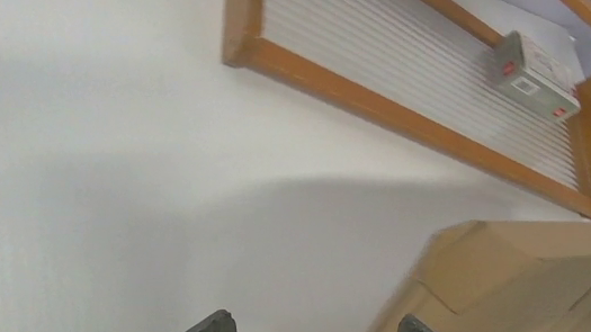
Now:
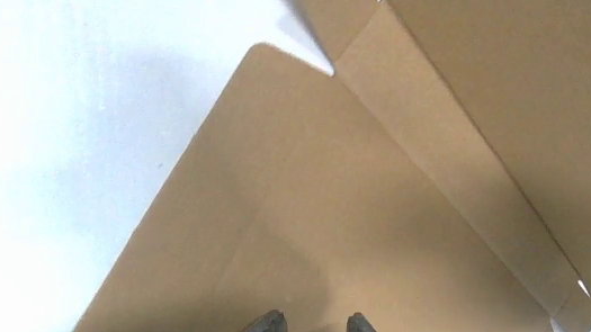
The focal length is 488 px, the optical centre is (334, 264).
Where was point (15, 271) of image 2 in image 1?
out of view
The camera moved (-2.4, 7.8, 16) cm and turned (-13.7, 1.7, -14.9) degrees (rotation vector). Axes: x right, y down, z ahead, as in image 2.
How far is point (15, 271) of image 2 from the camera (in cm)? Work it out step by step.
Match in image 1: out of view, so can't triangulate
Depth by eye ≈ 11.2 cm
